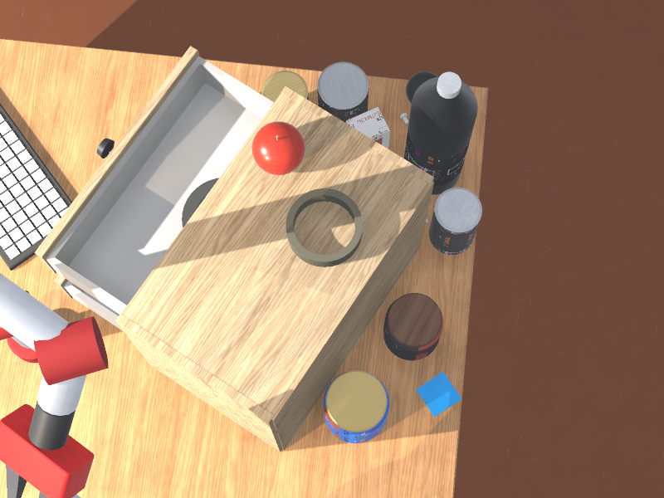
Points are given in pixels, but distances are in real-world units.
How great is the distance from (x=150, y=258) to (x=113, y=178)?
116mm

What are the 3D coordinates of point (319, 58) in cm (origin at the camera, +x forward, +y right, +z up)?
(288.4, -2.8, 44.2)

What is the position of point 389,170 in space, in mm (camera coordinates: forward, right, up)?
(1557, 72, 98)

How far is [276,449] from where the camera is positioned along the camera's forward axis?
5.713 feet

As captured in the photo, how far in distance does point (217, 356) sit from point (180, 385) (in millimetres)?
300

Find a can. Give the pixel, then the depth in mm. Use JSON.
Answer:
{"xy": [455, 221], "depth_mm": 1712}

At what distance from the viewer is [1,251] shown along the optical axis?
181.8 cm

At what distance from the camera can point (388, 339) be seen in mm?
1734

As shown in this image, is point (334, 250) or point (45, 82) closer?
point (334, 250)

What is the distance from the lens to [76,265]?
1.619m

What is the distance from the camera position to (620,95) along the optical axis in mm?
2853

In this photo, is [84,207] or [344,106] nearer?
[84,207]

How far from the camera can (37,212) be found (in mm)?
1834

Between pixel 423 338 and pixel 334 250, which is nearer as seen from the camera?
pixel 334 250

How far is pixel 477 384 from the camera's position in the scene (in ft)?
8.757

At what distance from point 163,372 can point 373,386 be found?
0.308 m

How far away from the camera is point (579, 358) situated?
268.4cm

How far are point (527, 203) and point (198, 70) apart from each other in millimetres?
1303
